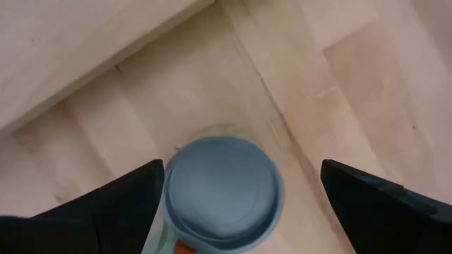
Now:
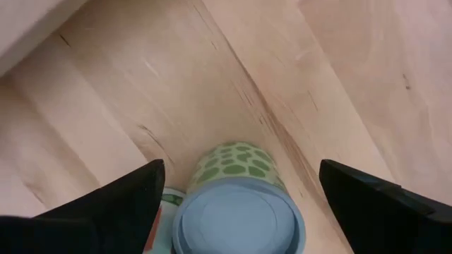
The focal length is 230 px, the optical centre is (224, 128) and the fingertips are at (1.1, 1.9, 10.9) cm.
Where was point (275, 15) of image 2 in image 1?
[304, 60]
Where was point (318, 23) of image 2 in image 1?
[339, 69]
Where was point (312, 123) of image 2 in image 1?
[330, 152]
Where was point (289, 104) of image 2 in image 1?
[311, 133]
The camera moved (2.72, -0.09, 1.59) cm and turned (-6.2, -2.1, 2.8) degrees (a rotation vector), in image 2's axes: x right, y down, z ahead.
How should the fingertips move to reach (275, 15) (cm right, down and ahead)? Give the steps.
Same point in image 1: (304, 60)
Lens distortion: small
Without the rotation = (304, 60) rotated by (6.2, 2.1, -2.8) degrees = (313, 26)
Shift in x = 313 - 275 = 38 px
Pixels from centre = 313 - 224 = 89 px
Depth = (focal length * move right - pixels from centre * move ahead) / shift = (230 * 2.72 - 89 * 1.59) / 38 = (625.6 - 141.51) / 38 = 484.09 / 38 = 12.7 cm
Right of the camera = (x - centre x) * depth / focal length = (275 - 224) * 12.7 / 230 = 2.8 cm
Down from the camera = (y - centre y) * depth / focal length = (15 - 128) * 12.7 / 230 = -6.2 cm
Offset = (right, down, depth) - fingertips = (2.8, -6.2, 12.7) - (1.1, 1.9, 10.9) = (1.7, -8.1, 1.8) cm
Between the fingers? no
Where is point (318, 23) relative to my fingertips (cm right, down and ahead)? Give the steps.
Same point in image 1: (339, 69)
Lens distortion: small
Without the rotation = (339, 69) rotated by (6.2, 2.1, -2.8) degrees = (350, 34)
Shift in x = 350 - 318 = 32 px
Pixels from centre = 350 - 224 = 126 px
Depth = (focal length * move right - pixels from centre * move ahead) / shift = (230 * 2.72 - 126 * 1.59) / 32 = (625.6 - 200.34) / 32 = 425.26 / 32 = 13.3 cm
Right of the camera = (x - centre x) * depth / focal length = (318 - 224) * 13.3 / 230 = 5.4 cm
Down from the camera = (y - centre y) * depth / focal length = (23 - 128) * 13.3 / 230 = -6.1 cm
Offset = (right, down, depth) - fingertips = (5.4, -6.1, 13.3) - (1.1, 1.9, 10.9) = (4.3, -8.0, 2.4) cm
Between the fingers? no
